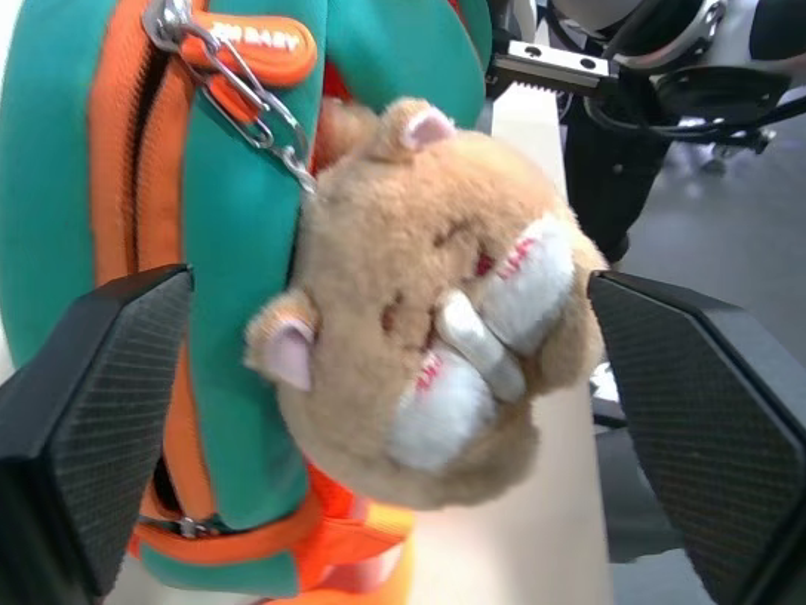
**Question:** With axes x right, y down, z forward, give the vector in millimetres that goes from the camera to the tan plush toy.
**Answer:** (16, 12, 113)

